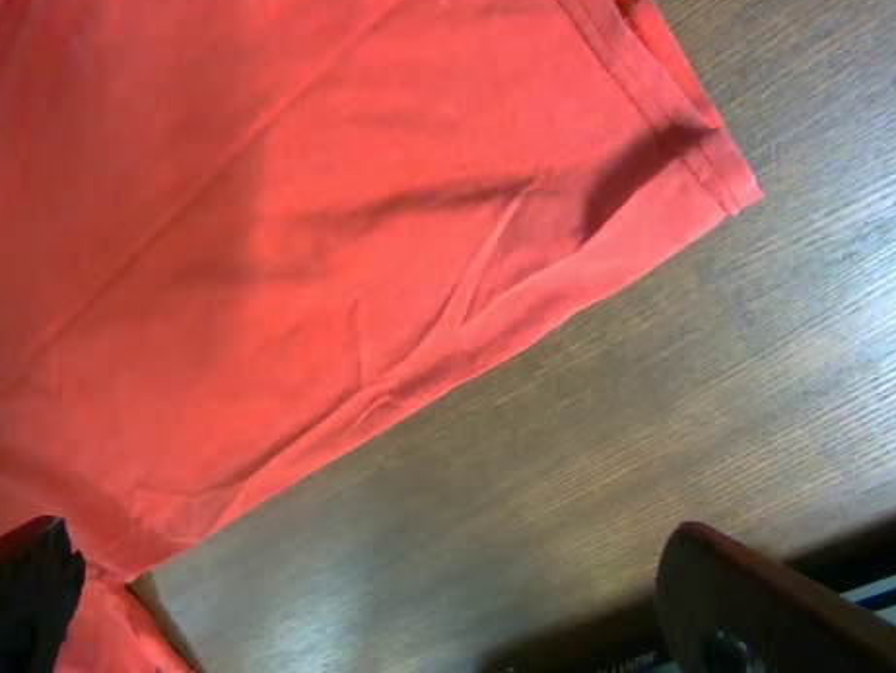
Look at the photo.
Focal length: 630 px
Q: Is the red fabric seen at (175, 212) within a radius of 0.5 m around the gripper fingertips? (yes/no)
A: yes
